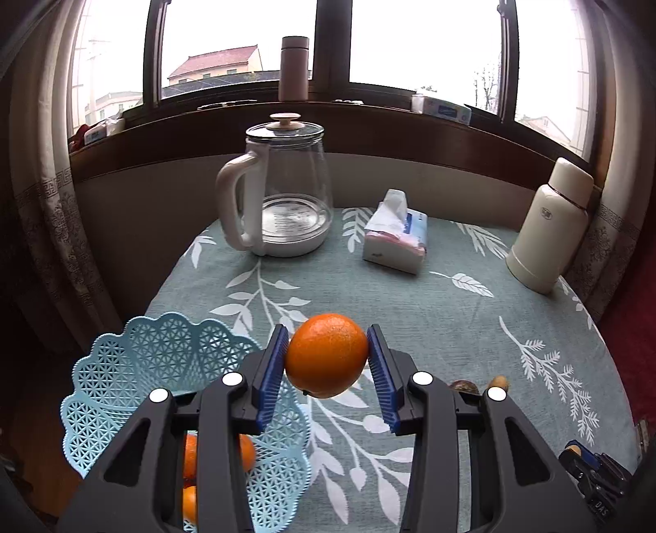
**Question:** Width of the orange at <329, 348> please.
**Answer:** 1.3 in

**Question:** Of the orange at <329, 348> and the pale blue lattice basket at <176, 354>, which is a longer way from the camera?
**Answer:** the pale blue lattice basket

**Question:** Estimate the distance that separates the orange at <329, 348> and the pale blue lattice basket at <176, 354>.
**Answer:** 7.3 in

